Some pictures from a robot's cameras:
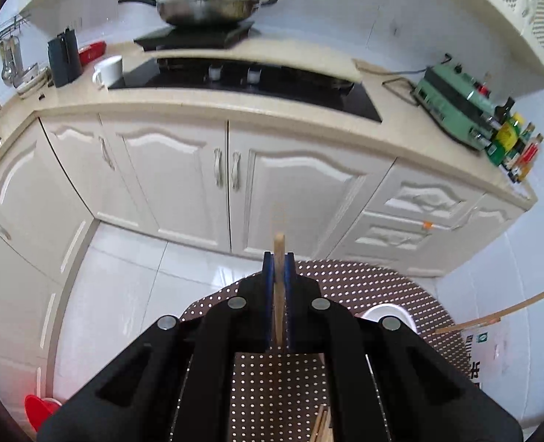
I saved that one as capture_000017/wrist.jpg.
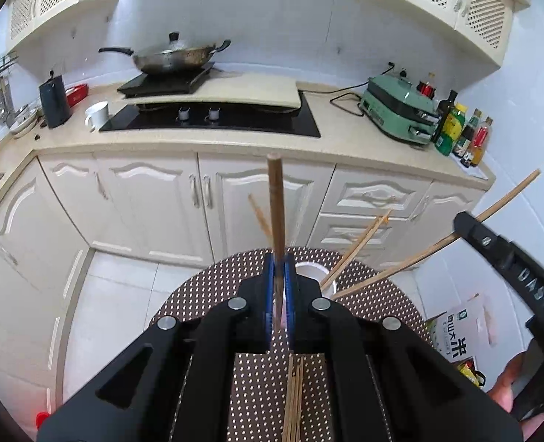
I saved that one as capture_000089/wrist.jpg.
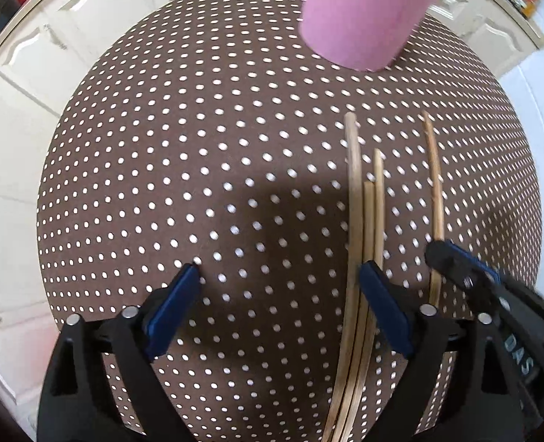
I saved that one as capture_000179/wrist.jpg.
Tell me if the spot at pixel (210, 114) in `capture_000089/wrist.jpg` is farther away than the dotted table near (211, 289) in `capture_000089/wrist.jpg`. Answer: yes
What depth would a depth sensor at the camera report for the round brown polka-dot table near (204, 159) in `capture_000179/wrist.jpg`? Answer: about 121 millimetres
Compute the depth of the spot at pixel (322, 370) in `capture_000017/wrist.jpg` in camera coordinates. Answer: about 252 millimetres
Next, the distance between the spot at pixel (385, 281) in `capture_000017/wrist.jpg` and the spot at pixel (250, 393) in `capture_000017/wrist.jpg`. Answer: about 270 millimetres
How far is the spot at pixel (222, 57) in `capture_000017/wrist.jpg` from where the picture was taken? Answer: about 431 millimetres
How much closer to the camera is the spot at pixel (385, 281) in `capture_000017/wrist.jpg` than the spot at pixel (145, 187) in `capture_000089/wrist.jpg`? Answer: 352 millimetres
